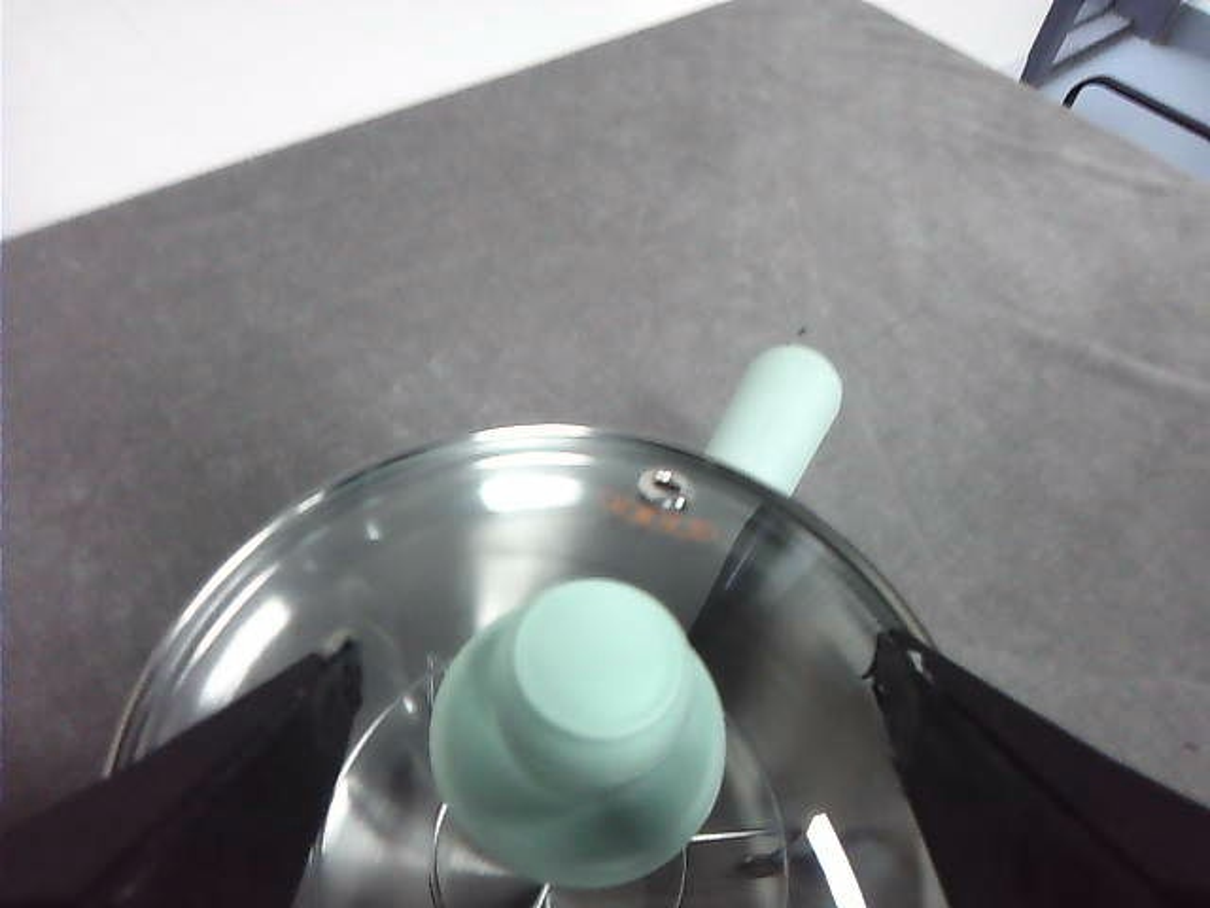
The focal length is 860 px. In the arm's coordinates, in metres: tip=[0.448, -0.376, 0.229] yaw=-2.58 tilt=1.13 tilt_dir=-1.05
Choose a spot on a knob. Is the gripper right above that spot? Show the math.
Knob: pixel (577, 731)
Spot straight below the gripper: (623, 677)
Offset right in the image ≈ -0.006 m
Offset up in the image ≈ -0.008 m
Image right, in the arm's axes = (cos(yaw), sin(yaw)) = (cos(-2.58), sin(-2.58)) = (-0.846, -0.533)
Image up, in the arm's axes = (-sin(yaw), cos(yaw)) = (0.533, -0.846)
Move = offset right * image right + offset up * image up = -0.006 * (-0.846, -0.533) + (-0.008) * (0.533, -0.846) = (0.001, 0.010) m
Target = tip + move = (0.448, -0.376) + (0.001, 0.010) = (0.449, -0.366) m
Distance to move = sqrt(0.001^2 + 0.010^2) = 0.010 m
Lined up (within 0.02 m)? 0.010 < 0.02, so yes
